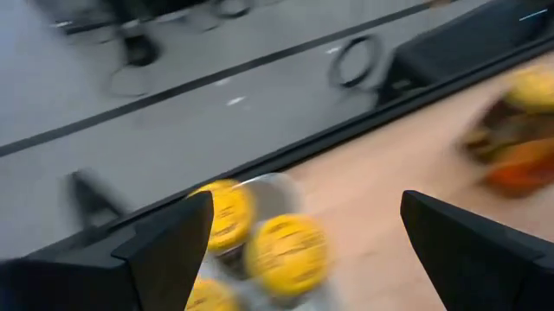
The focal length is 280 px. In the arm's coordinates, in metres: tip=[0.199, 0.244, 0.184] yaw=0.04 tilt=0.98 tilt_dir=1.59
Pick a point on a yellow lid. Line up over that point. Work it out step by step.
Yellow lid: pixel (287, 247)
Where the gripper would land: (294, 261)
Error right in the picture ≈ -0.005 m
Error up in the picture ≈ 0.008 m
Picture right, in the arm's axes = (cos(yaw), sin(yaw)) = (cos(0.04), sin(0.04)) = (0.999, 0.040)
Picture up, in the arm's axes = (-sin(yaw), cos(yaw)) = (-0.040, 0.999)
Move = error right * picture right + error up * picture up = -0.005 * (0.999, 0.040) + 0.008 * (-0.040, 0.999) = (-0.005, 0.008) m
Target = tip + move = (0.199, 0.244) + (-0.005, 0.008) = (0.194, 0.252) m
Distance to move = sqrt((-0.005)^2 + 0.008^2) = 0.009 m
Lined up before the move (within 0.02 m)? 0.009 < 0.02, so yes
